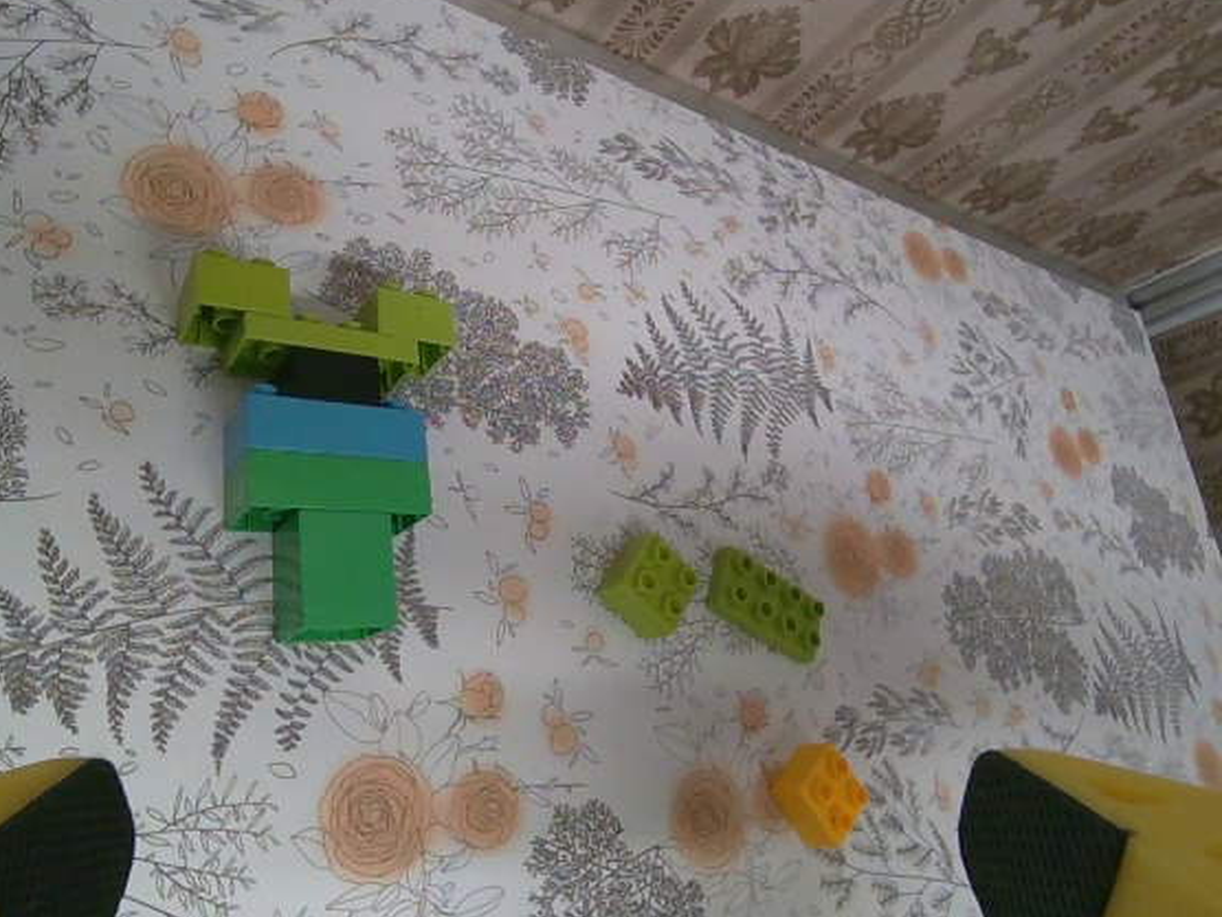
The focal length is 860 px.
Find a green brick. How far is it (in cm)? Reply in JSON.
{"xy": [765, 603], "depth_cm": 39.4}
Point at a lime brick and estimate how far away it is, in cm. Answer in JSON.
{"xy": [649, 586], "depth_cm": 35.6}
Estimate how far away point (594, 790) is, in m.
0.334
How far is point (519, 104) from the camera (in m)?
0.434
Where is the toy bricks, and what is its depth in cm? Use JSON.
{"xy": [326, 454], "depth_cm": 28.2}
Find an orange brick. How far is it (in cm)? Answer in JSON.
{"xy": [818, 792], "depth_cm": 36.6}
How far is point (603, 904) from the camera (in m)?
0.320
